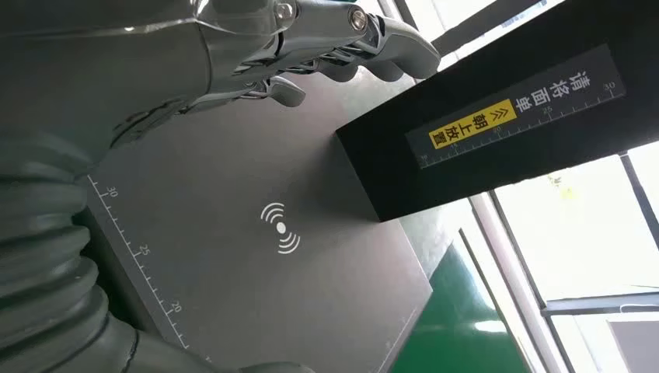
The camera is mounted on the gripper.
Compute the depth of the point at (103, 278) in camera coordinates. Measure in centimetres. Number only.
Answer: 17.1
